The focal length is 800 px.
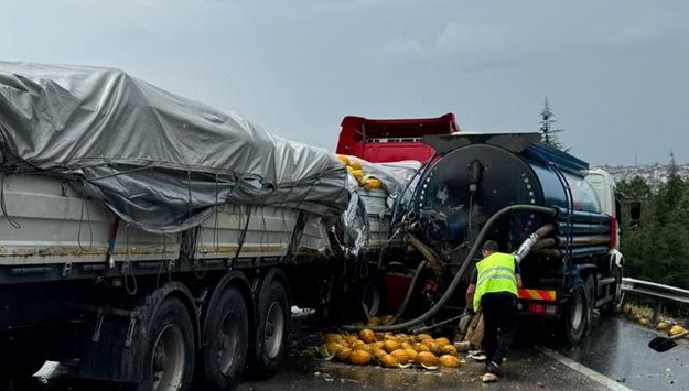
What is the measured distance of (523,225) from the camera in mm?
10465

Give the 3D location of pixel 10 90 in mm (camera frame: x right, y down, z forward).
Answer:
(-1852, -582, 4351)

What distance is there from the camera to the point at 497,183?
1074 centimetres

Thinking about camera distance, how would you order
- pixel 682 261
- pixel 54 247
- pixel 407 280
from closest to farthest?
pixel 54 247
pixel 407 280
pixel 682 261

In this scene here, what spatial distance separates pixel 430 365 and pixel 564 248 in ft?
8.74

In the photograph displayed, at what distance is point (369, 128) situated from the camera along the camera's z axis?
550 inches

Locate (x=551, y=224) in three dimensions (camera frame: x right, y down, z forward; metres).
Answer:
(2.64, 0.38, 10.51)

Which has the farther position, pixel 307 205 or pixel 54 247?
pixel 307 205

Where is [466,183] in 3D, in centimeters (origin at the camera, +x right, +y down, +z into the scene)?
(163, -15, 1096)

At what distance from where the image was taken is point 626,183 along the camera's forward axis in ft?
211

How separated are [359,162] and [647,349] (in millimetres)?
4607

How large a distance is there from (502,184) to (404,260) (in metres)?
1.83

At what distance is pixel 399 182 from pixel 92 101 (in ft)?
23.4

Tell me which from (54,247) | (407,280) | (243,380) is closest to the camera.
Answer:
(54,247)

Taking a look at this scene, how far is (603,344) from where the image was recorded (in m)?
11.4

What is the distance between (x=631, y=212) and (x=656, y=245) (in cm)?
3181

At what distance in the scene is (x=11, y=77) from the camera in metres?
4.41

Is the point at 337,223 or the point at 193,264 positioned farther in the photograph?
the point at 337,223

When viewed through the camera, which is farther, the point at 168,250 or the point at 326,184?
the point at 326,184

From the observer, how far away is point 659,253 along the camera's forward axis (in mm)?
45085

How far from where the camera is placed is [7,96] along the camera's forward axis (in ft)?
14.1

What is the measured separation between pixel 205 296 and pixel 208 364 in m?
0.59

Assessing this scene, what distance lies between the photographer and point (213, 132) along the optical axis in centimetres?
628
